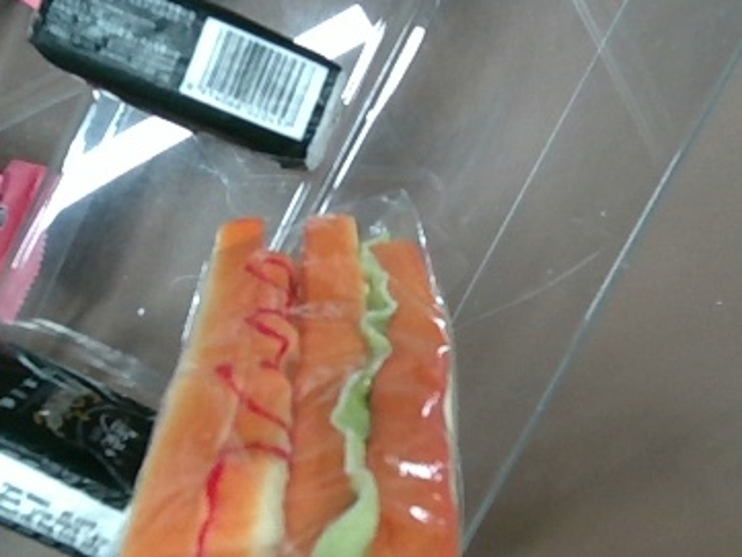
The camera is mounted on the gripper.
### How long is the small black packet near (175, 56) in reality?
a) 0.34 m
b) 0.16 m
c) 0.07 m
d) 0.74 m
c

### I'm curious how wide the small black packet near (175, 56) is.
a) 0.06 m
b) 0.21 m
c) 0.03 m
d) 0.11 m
c

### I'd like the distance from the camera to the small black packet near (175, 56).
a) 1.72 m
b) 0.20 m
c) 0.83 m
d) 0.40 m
b

